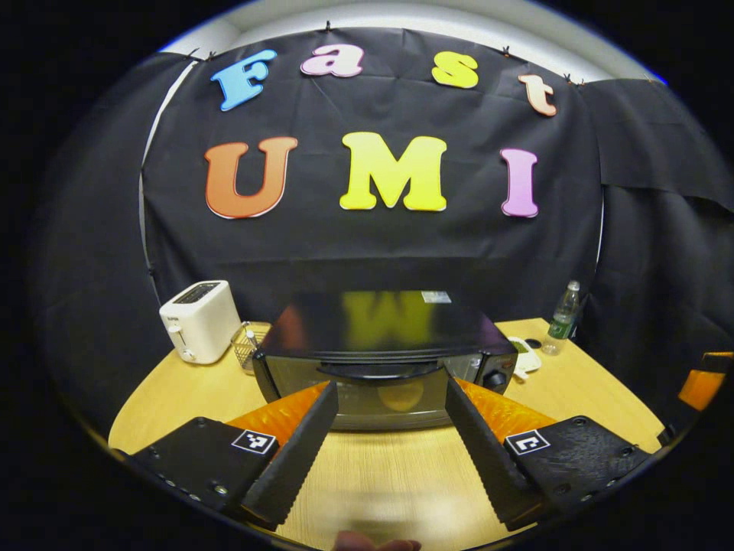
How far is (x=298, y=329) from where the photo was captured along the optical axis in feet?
1.007

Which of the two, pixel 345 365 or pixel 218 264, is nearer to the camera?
pixel 345 365

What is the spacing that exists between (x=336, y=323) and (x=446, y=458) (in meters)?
0.267

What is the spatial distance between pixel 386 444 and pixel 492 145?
3.012ft

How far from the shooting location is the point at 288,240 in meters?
0.669

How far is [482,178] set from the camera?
647mm

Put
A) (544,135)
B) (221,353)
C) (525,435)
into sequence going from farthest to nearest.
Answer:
(544,135) > (221,353) > (525,435)

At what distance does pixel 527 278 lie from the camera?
713mm

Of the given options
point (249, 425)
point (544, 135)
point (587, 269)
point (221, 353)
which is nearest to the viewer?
point (249, 425)

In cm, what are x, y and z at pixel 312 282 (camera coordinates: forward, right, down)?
(70.6, -16.1, 2.1)

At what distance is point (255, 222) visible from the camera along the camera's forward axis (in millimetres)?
643

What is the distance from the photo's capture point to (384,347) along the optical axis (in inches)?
10.39

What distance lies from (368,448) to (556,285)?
33.64 inches

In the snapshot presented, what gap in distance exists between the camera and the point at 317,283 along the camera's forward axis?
0.709 m

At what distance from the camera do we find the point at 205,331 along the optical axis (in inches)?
16.88

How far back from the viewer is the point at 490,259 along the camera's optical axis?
71.1cm

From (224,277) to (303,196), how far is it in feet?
1.198

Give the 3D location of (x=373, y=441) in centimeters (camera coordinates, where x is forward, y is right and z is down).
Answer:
(27.4, -0.1, 26.7)

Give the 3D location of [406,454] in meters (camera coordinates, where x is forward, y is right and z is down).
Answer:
(0.245, 0.043, 0.275)

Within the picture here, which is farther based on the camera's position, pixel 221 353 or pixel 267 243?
pixel 267 243

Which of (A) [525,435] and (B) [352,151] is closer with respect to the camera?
(A) [525,435]

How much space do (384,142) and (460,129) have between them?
0.259m

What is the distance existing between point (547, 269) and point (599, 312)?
0.322 m
